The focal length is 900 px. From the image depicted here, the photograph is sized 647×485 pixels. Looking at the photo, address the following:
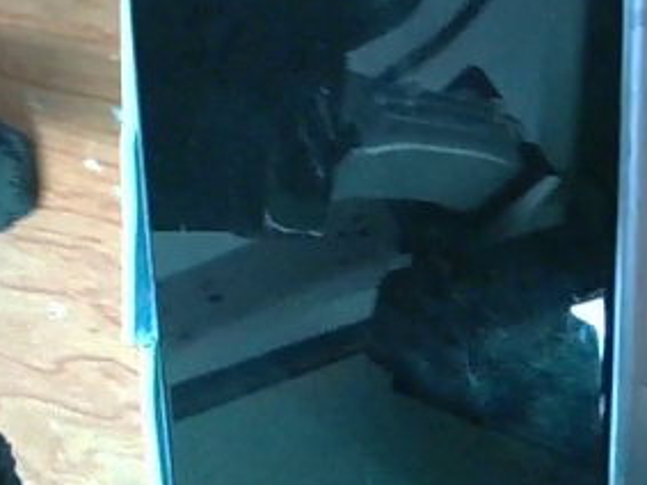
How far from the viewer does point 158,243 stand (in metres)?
0.118

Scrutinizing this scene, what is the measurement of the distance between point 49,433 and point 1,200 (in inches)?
1.85

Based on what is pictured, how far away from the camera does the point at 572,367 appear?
0.086 metres

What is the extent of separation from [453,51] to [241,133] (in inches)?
1.18

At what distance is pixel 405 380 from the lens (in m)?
0.099

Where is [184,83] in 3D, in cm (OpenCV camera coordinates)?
(-1.7, -1.9, 10.8)

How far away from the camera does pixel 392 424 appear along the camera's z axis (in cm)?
10.2

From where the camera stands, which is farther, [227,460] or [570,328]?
[227,460]

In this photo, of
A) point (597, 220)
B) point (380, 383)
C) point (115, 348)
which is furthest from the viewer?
point (115, 348)

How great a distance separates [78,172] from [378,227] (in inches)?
2.82

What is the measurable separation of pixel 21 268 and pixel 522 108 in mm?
112

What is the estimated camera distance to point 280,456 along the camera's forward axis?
0.114 meters

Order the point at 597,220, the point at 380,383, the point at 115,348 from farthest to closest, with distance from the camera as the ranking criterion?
1. the point at 115,348
2. the point at 380,383
3. the point at 597,220

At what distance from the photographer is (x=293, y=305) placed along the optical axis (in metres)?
0.107

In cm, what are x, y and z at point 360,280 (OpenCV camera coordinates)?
(0.4, 0.4, 10.0)

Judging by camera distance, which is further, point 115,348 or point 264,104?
point 115,348

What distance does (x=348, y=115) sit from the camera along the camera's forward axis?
95 millimetres

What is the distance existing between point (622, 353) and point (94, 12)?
0.096 meters

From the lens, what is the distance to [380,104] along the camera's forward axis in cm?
9.3

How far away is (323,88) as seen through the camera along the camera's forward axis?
9.7 cm

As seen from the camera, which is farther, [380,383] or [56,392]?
[56,392]

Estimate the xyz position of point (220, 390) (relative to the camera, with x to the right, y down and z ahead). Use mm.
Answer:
(-13, 19, 118)
